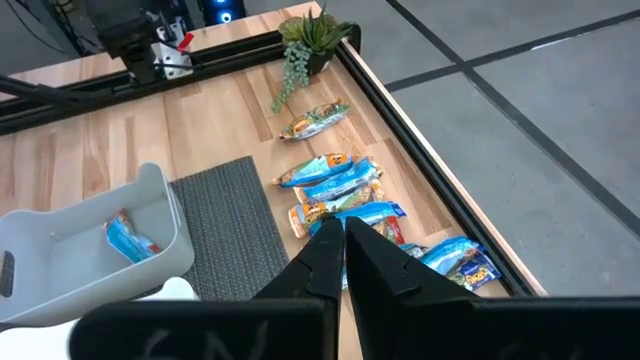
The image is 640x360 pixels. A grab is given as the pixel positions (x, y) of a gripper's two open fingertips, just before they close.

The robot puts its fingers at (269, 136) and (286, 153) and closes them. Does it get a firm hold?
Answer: No

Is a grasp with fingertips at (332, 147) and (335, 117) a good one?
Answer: No

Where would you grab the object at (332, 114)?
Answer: [[293, 116], [319, 143]]

